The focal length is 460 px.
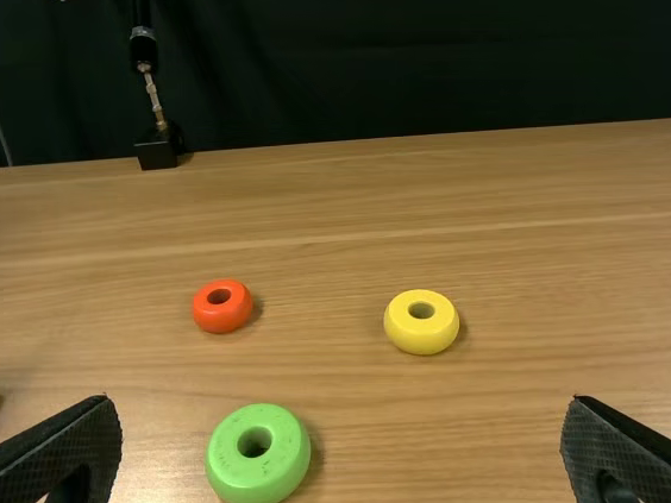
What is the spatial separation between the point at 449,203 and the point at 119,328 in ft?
1.023

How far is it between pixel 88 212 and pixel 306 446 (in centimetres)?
39.3

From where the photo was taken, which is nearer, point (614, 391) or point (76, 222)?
point (614, 391)

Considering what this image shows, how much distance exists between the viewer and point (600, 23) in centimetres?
60.4

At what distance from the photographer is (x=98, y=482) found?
88mm

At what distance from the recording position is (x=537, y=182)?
47.4cm

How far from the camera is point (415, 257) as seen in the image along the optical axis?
0.385 m

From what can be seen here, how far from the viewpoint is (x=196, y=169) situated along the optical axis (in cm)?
56.7

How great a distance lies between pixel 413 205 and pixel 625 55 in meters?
0.423

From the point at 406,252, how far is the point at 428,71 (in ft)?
1.231

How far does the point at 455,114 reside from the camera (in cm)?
68.4

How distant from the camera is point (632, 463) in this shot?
0.232 ft

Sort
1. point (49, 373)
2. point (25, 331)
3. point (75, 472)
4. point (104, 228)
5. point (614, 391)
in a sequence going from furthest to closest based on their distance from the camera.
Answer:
1. point (104, 228)
2. point (25, 331)
3. point (49, 373)
4. point (614, 391)
5. point (75, 472)

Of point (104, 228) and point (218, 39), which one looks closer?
point (104, 228)

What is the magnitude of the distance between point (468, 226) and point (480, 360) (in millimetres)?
159

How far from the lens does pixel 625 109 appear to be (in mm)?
660

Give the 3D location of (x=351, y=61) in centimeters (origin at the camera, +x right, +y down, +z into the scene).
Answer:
(2.3, -27.1, 65.6)

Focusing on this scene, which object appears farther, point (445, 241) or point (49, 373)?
point (445, 241)

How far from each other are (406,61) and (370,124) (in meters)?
0.103

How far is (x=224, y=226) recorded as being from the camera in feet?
1.476

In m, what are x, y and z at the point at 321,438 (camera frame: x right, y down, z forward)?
(-0.007, 0.103, 0.255)

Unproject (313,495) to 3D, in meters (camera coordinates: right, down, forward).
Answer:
(-0.011, 0.122, 0.228)

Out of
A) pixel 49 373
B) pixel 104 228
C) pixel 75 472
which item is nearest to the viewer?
pixel 75 472
